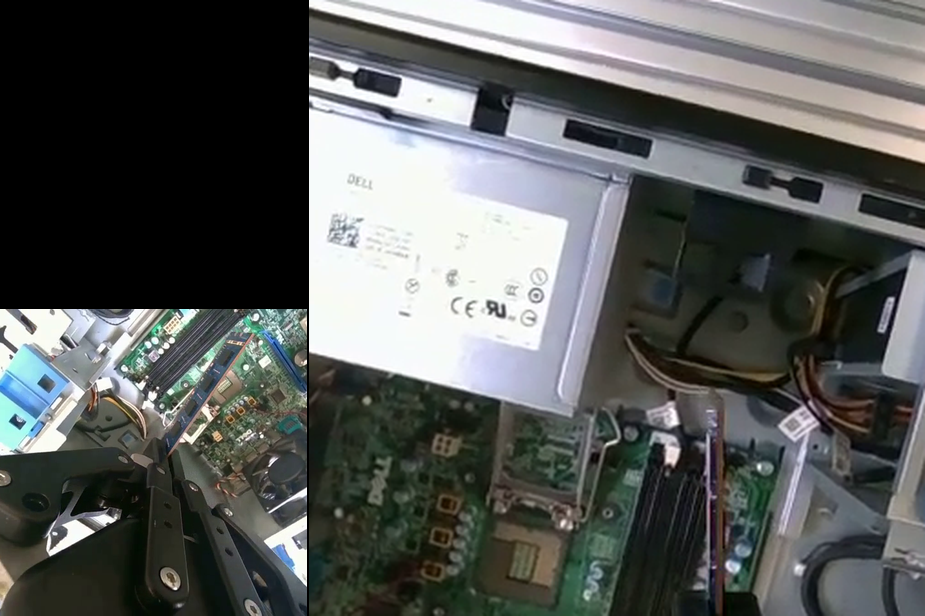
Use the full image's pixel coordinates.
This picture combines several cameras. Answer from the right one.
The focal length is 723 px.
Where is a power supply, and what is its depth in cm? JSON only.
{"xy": [393, 249], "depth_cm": 22.9}
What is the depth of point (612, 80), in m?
0.212
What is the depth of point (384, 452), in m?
0.377
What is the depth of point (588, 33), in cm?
21.1
